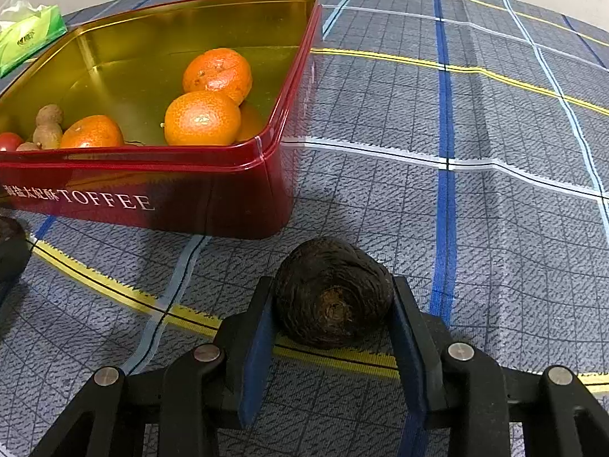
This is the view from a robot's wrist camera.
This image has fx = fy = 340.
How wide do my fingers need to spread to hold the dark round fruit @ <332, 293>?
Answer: 0.036 m
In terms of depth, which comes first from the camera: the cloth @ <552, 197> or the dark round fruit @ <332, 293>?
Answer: The dark round fruit
